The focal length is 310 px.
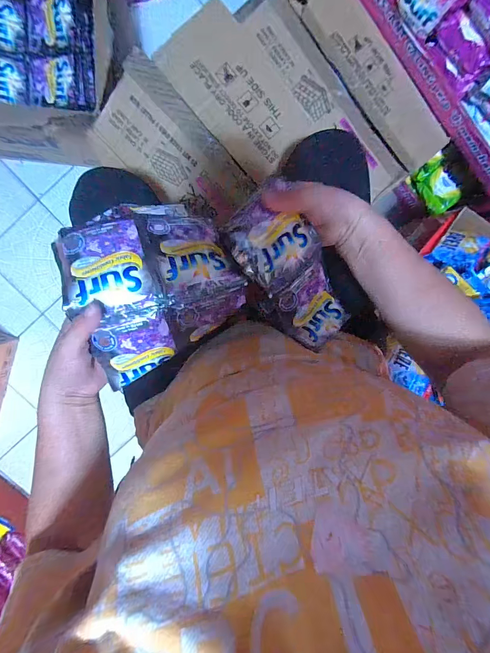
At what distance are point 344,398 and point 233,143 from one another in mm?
473

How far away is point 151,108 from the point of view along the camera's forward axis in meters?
0.493

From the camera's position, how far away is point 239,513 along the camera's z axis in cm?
17.8

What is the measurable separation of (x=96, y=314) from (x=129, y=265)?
2.28 inches

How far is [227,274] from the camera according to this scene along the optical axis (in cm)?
32.8

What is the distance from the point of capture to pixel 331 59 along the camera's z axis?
21.75 inches

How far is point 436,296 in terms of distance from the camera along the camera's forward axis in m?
0.313

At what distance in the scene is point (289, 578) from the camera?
0.160 metres

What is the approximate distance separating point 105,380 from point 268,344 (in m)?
0.192

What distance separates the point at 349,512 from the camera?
0.569ft

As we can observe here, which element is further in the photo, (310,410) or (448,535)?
(310,410)

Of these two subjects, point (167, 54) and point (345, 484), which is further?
point (167, 54)

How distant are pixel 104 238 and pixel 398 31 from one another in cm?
60.2

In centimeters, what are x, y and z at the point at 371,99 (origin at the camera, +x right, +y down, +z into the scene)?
(23.0, -41.4, 56.6)

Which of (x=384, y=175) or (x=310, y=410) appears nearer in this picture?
(x=310, y=410)

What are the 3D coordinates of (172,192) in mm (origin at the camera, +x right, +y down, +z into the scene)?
(-127, -234, 540)

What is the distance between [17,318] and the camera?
82.5cm

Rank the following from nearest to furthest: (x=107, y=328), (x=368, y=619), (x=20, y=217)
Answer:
(x=368, y=619), (x=107, y=328), (x=20, y=217)

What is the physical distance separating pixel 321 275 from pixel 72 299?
0.895 feet

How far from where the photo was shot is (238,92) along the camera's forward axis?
1.675 ft

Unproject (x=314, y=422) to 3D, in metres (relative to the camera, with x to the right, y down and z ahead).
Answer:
(0.044, 0.061, 0.198)

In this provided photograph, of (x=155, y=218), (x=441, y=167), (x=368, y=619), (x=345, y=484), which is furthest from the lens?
(x=441, y=167)

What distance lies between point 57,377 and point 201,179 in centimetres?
38.8
